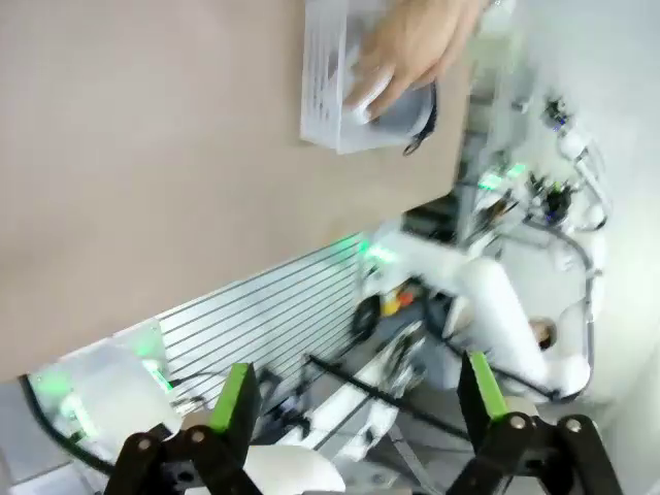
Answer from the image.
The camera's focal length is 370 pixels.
Guess how far the surface at (630, 259) is from the lens.
Options: 204.2 in | 400.6 in | 785.8 in | 104.1 in
=> 104.1 in
what is distance of the surface at (392, 397) to the camera
Options: 9.8 in | 16.3 in | 45.6 in | 27.3 in
=> 27.3 in
What distance separates the surface at (119, 231) from the camera?
Options: 23.1 in | 74.8 in | 12.8 in | 41.6 in
=> 12.8 in
Depth estimate for the surface at (286, 143), please.
Options: 8.9 in | 18.9 in
=> 18.9 in
What depth does the camera see the surface at (373, 340) at?
Options: 32.5 in | 48.5 in | 21.7 in
=> 48.5 in
